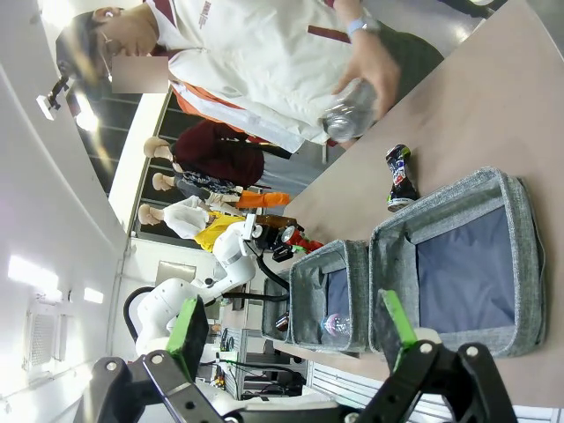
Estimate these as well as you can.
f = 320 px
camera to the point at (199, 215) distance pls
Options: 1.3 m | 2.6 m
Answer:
2.6 m
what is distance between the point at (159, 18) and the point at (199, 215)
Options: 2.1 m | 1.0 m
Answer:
2.1 m
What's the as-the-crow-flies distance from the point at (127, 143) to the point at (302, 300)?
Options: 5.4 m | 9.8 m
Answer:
5.4 m
